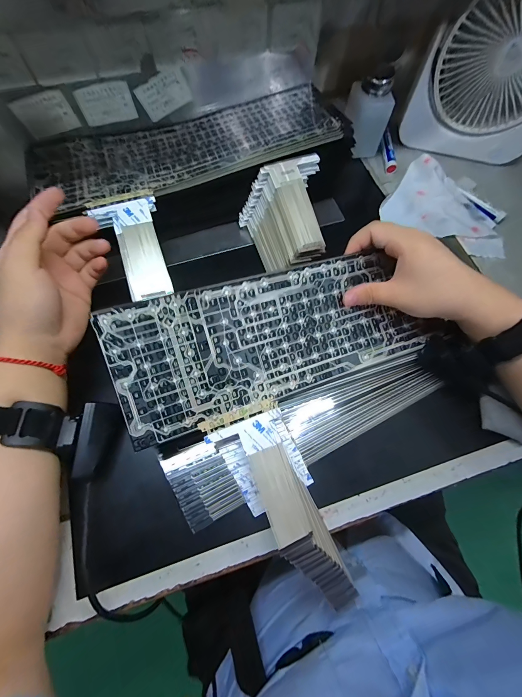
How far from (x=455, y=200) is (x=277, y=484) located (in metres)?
0.466

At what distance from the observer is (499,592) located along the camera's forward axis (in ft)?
1.341

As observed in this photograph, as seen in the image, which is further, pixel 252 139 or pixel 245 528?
pixel 252 139

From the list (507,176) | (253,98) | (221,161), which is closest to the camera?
(221,161)

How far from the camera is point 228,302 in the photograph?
26.4 centimetres

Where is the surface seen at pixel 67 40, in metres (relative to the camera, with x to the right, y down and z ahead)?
(-0.195, -0.310, 0.289)

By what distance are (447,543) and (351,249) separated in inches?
20.65

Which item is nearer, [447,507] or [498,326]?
[498,326]

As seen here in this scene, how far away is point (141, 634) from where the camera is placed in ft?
1.441

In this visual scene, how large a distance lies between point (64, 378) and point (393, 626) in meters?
0.367

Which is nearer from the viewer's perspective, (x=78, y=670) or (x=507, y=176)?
(x=78, y=670)

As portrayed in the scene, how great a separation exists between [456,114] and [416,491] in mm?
529

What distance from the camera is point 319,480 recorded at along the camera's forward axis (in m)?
0.290

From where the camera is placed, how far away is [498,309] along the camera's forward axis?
0.253 metres

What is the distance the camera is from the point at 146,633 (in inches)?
17.48

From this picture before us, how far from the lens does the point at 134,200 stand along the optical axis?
0.321 m

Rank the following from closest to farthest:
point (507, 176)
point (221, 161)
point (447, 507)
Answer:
point (221, 161), point (507, 176), point (447, 507)

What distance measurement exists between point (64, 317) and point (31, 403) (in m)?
0.088

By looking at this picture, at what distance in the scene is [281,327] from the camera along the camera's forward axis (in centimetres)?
28.4

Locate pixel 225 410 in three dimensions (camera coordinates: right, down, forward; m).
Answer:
(-0.032, 0.056, 0.262)

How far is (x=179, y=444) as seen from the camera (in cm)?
27.5

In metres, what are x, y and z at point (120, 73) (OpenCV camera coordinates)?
(-0.158, -0.310, 0.324)

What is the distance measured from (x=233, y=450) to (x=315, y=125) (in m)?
0.384
